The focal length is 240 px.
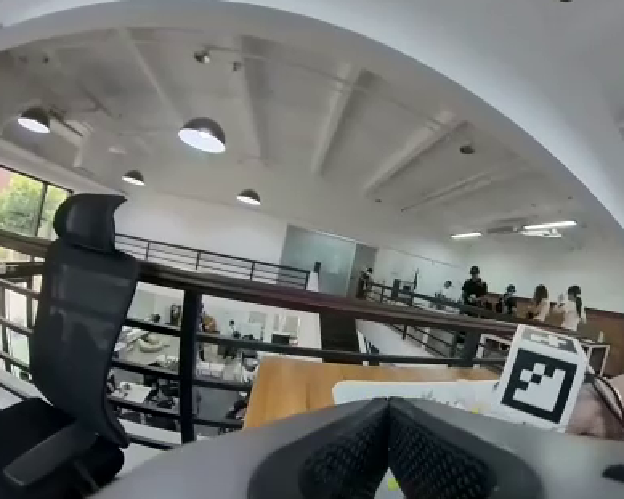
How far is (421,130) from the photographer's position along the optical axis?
12.153 ft

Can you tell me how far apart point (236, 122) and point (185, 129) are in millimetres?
2825

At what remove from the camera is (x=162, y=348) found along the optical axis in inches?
243.49

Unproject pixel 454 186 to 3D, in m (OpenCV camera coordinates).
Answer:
(2.892, -1.413, 4.461)

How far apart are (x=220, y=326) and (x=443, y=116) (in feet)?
23.56

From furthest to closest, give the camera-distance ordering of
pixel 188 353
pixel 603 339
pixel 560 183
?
pixel 603 339
pixel 560 183
pixel 188 353

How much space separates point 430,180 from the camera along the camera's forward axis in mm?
4852

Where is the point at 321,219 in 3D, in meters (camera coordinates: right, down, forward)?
(0.250, -0.843, 6.811)

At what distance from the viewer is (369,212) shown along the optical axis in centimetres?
682.0

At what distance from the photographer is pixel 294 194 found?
22.288 ft

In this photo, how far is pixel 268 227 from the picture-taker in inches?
274.04

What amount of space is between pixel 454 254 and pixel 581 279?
3594 mm

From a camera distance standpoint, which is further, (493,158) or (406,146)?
(406,146)

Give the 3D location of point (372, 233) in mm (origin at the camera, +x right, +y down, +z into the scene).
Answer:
(1703, -483, 6789)

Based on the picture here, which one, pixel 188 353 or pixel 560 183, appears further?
pixel 560 183

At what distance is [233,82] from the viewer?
3.70m

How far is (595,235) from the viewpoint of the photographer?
2.93m

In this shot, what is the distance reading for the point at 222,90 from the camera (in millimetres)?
3941

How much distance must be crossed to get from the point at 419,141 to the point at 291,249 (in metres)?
4.31

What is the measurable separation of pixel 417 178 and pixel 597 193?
4.04 meters

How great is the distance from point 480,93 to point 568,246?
542.1cm

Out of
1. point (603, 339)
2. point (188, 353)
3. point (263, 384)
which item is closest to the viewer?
point (263, 384)

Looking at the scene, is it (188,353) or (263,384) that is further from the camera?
(188,353)
